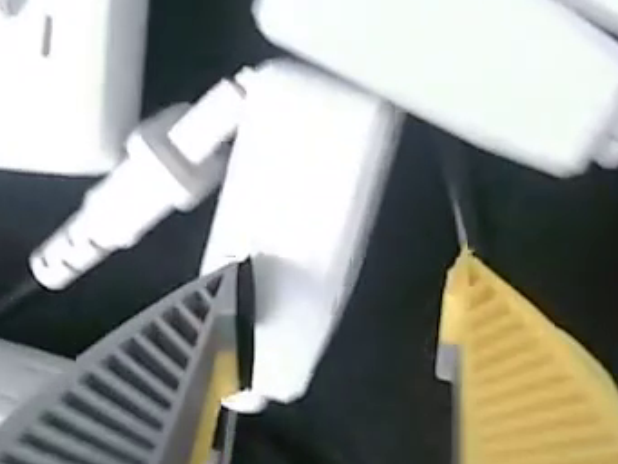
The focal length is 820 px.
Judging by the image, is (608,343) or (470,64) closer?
(470,64)

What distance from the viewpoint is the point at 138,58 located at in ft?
0.433

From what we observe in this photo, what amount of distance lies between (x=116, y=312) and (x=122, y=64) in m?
0.050

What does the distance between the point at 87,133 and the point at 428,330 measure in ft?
0.227

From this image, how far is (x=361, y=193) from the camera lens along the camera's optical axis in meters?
0.119

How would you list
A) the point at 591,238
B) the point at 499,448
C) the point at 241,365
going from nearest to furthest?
the point at 499,448
the point at 241,365
the point at 591,238

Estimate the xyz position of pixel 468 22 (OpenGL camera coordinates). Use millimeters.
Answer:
(21, 27, -105)

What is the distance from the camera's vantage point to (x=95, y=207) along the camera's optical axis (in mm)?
133

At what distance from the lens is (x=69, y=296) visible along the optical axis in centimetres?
15.5

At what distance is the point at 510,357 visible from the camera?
10.2cm

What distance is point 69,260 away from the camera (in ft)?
0.462

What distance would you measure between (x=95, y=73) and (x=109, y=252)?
0.128ft

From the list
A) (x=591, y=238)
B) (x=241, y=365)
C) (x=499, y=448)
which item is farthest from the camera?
(x=591, y=238)

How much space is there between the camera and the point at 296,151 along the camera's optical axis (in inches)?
4.61

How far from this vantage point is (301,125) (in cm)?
11.6

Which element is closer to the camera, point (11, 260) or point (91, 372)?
point (91, 372)

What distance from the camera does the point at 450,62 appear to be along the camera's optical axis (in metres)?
0.107

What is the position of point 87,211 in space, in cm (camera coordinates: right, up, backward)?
(-3.6, 0.3, -13.5)

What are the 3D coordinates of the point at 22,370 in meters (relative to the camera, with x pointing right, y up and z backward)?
(-0.053, -0.025, -0.153)

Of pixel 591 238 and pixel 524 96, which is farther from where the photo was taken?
pixel 591 238

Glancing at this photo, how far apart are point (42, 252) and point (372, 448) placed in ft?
0.231

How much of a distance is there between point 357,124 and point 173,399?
0.147ft

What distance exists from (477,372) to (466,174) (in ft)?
0.161
